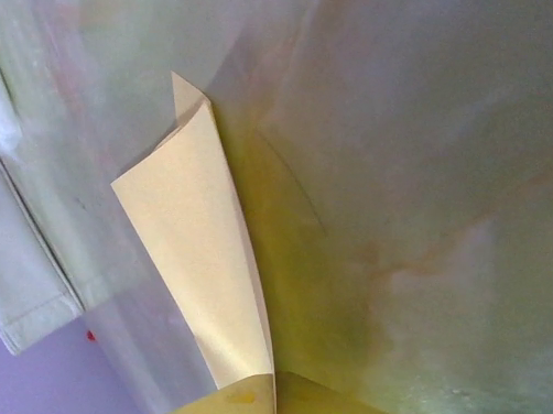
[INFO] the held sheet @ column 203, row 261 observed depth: 12 cm
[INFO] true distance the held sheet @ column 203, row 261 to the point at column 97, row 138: 6 cm
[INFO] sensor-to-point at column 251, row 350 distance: 12 cm
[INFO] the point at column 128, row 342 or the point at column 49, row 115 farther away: The point at column 128, row 342
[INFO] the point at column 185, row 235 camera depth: 12 cm
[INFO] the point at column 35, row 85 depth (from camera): 18 cm
